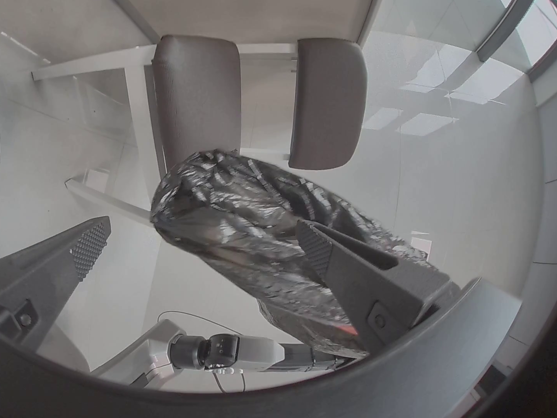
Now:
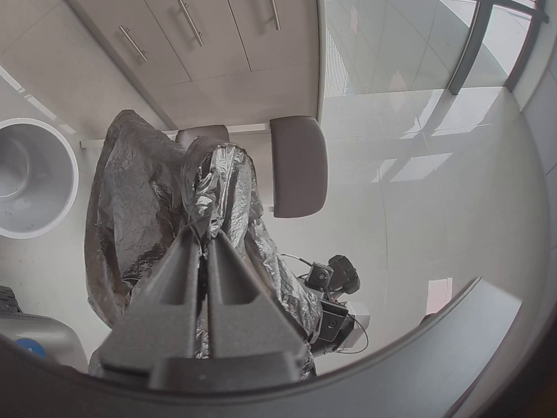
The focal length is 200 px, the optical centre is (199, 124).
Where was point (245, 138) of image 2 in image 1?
[258, 63]
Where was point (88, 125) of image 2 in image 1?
[42, 48]
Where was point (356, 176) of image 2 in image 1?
[374, 124]
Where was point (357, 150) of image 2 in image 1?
[378, 95]
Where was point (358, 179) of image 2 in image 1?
[376, 127]
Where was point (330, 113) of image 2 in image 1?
hidden
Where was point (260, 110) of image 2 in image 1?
[287, 26]
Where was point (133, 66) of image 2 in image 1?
out of view
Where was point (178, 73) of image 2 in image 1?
out of view
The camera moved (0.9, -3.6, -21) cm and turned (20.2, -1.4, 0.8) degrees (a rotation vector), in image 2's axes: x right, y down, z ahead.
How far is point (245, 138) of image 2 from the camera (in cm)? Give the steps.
Same point in image 1: (258, 63)
Lens distortion: small
Without the rotation = (258, 63) rotated by (-20.2, 1.4, -0.8) degrees = (260, 134)
Disparity in x = 260 - 245 = 15 px
Pixels from centre = 260 - 199 = 61 px
Depth = (focal length * move right - pixels from centre * move ahead) / disparity = (200 * 0.9 - 61 * (-21)) / 15 = (180 - (-1281)) / 15 = 1461 / 15 = 97.4 cm
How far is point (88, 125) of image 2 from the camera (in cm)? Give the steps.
Same point in image 1: (42, 48)
Lens distortion: too large to triangulate
Estimated depth: about 69.2 cm
